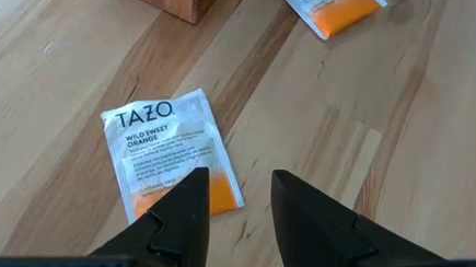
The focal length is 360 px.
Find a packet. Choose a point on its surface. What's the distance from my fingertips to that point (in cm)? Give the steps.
Where the fingertips would meet: pixel (248, 187), depth ≈ 11.0 cm
Packet: pixel (162, 134), depth ≈ 21.8 cm
Forward = object depth - fingertip depth = 21.8 - 11.0 = 10.8 cm
Right of the fingertips ≈ -4.2 cm
Down from the fingertips ≈ -1.4 cm
Distance = √(forward² + right² + down²) = √(10.8² + (-4.2)² + (-1.4)²) = 11.7 cm
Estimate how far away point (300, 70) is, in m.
0.25
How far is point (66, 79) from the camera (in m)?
0.23
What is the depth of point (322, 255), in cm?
7.1
